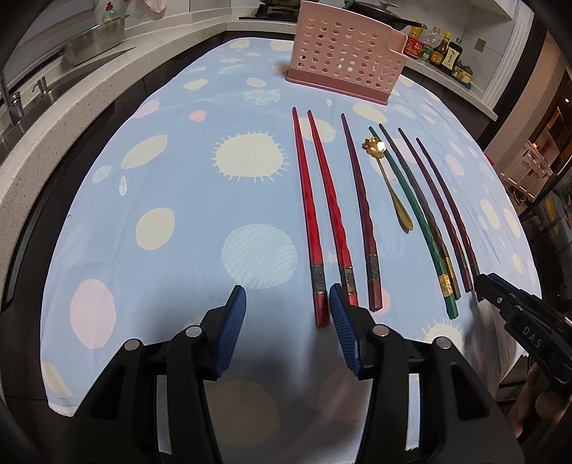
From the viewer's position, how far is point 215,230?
14.6cm

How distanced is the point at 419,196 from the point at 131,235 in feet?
0.861

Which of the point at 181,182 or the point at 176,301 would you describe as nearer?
the point at 176,301

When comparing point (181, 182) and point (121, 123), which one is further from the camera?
point (121, 123)

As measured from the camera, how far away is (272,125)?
0.215 m

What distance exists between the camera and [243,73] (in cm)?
28.7

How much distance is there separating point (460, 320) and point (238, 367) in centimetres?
18.0

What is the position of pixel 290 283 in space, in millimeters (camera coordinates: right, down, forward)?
(3, 32, 135)

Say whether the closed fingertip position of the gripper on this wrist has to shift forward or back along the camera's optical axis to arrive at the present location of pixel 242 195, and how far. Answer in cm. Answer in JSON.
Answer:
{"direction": "forward", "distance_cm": 3.3}

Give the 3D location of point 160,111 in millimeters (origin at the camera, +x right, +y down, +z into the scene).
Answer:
(-151, -145, 204)

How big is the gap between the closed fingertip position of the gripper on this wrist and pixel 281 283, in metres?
0.005

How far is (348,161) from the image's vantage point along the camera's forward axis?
8.05 inches

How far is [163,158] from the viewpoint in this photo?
0.562ft

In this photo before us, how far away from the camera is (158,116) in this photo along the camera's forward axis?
0.656 ft

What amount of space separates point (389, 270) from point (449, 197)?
0.497 ft

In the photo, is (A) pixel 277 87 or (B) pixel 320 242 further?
(A) pixel 277 87

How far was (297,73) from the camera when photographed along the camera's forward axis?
11.16 inches

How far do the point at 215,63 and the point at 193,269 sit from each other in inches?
15.35

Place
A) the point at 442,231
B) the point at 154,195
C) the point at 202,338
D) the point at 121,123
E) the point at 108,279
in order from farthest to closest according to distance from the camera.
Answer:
the point at 121,123 > the point at 442,231 > the point at 154,195 > the point at 108,279 > the point at 202,338

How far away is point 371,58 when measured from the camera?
241 mm

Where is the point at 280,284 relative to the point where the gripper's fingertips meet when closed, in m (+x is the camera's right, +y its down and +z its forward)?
(-0.003, -0.002, 0.003)

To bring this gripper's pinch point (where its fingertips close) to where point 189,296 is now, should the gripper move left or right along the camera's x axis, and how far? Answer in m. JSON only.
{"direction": "left", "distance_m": 0.058}

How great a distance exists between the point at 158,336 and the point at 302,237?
0.382ft

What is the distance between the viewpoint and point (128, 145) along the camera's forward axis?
6.91 inches

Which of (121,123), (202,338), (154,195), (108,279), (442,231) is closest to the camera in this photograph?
(202,338)

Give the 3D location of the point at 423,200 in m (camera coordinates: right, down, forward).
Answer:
(0.141, -0.032, 0.193)

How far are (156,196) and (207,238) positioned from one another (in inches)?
2.39
